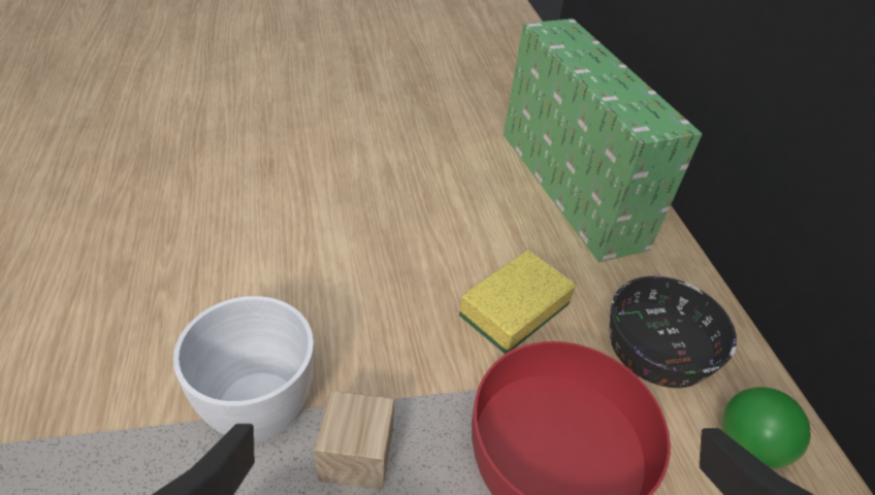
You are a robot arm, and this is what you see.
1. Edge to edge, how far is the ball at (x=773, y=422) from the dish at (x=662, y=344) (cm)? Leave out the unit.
2.4
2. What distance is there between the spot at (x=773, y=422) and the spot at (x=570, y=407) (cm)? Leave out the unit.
14.4
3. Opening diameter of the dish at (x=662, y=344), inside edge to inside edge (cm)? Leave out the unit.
10.2
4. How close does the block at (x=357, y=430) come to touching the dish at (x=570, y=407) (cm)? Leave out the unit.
5.7
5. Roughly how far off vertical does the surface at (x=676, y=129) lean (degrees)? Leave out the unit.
90
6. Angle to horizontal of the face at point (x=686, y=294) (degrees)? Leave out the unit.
79
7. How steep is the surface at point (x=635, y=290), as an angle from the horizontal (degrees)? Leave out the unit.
78
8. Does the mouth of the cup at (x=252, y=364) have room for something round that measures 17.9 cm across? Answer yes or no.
No.
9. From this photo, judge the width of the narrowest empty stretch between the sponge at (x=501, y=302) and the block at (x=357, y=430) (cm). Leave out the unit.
12.1
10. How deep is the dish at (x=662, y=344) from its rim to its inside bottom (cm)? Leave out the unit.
2.8
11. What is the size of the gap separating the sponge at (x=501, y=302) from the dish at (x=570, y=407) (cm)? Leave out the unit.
2.5
